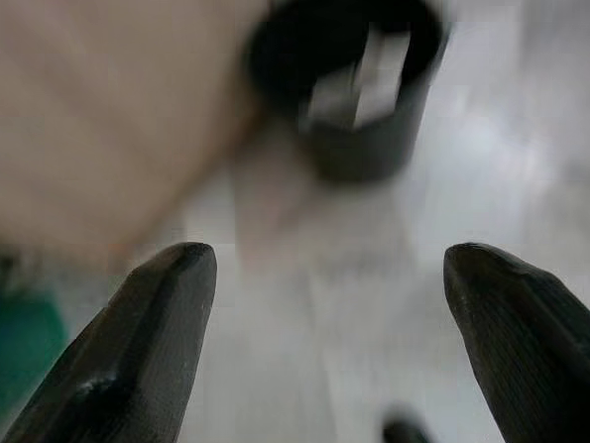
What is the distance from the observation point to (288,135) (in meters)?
0.88

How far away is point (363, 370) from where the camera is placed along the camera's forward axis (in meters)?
0.67

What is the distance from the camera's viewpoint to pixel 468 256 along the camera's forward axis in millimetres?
92

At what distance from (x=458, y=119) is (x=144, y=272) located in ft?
2.75

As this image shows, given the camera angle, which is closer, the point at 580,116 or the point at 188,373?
the point at 188,373

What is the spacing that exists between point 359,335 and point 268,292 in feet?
0.63

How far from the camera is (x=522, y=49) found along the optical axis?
2.675 ft

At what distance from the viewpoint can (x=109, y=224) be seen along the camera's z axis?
74.6 centimetres

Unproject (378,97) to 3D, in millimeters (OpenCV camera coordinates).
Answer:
(110, -164, 532)

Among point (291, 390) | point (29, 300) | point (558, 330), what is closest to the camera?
point (558, 330)

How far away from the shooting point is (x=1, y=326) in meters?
0.80

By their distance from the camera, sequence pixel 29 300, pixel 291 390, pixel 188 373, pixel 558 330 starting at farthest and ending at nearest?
pixel 29 300 → pixel 291 390 → pixel 188 373 → pixel 558 330

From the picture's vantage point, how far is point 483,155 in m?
0.77

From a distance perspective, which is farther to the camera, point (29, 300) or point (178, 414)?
point (29, 300)

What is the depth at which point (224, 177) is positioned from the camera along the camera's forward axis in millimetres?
877

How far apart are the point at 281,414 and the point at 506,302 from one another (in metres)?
0.69

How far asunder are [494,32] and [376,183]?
410 millimetres

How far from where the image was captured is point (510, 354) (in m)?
0.07

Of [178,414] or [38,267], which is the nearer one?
[178,414]

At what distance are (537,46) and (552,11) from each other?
8.7 cm

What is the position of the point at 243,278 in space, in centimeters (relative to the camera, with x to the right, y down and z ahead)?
(-10.1, 11.3, 79.6)

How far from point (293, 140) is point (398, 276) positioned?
363 millimetres

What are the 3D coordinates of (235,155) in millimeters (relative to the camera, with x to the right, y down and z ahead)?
(-125, -141, 860)
